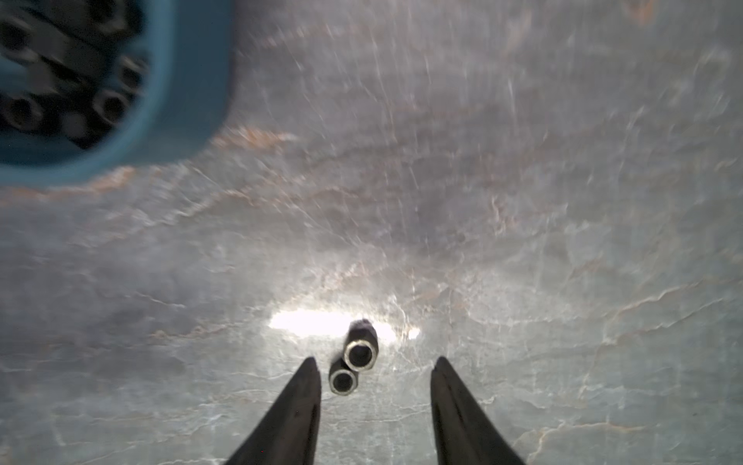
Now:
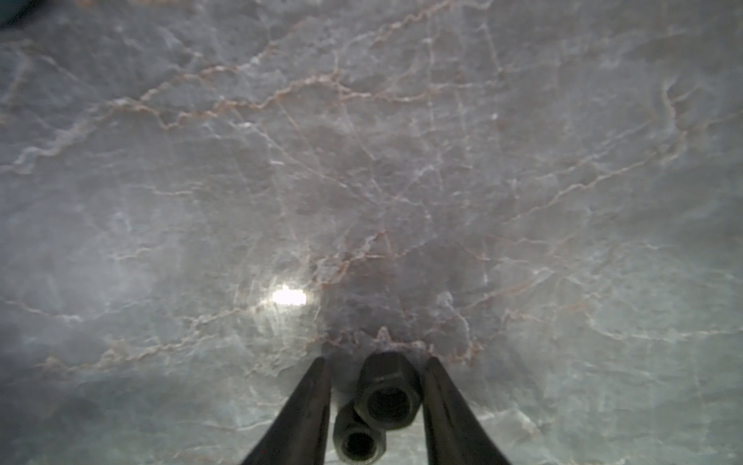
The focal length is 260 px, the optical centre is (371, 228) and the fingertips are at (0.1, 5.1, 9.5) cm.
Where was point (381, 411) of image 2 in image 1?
[356, 359]
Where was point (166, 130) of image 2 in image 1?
[253, 206]
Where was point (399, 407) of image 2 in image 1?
[366, 357]
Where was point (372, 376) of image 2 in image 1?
[352, 339]
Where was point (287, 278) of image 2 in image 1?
[308, 285]
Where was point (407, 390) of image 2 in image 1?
[371, 347]
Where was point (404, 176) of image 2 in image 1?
[372, 234]
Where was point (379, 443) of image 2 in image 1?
[354, 380]
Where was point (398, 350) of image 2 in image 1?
[367, 328]
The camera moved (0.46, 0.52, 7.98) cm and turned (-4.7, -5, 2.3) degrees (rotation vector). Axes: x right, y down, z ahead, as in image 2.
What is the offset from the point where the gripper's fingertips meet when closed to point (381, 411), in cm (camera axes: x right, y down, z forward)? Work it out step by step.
Match in image 1: (356, 359)
Lens distortion: small
Without the rotation = (356, 359) rotated by (4.7, 5, -2.3) degrees = (384, 333)
Parallax in y = 333 − 411 = -78 px
Pixels from centre = 333 − 228 = 105 px
Depth = (focal length × move down − pixels from centre × move ahead) ÷ parallax = (260 × 0.52 − 105 × 7.98) ÷ (-78) = (135.2 − 837.9) ÷ (-78) = -702.7 ÷ (-78) = 9.0 cm
Right of the camera ≈ 0.4 cm
Down from the camera ≈ 5.9 cm
Offset = (right, down, depth) − fingertips = (0.4, 5.9, 9.0) − (0.1, 5.1, 9.5) = (0.3, 0.8, -0.5) cm
Between the fingers? yes
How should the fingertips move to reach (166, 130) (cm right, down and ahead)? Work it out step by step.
Match in image 1: (253, 206)
Lens distortion: small
Without the rotation = (253, 206) rotated by (4.7, 5, -2.3) degrees = (277, 190)
Parallax in x = 277 − 166 = 111 px
Pixels from centre = 277 − 371 = -94 px
Depth = (focal length × move right − pixels from centre × move ahead) ÷ parallax = (260 × 0.46 − (-94) × 7.98) ÷ 111 = (119.6 − (-750.12)) ÷ 111 = 869.72 ÷ 111 = 7.8 cm
Right of the camera ≈ -6.2 cm
Down from the camera ≈ -2.7 cm
Offset = (right, down, depth) − fingertips = (-6.2, -2.7, 7.8) − (0.1, 5.1, 9.5) = (-6.3, -7.8, -1.7) cm
Between the fingers? no
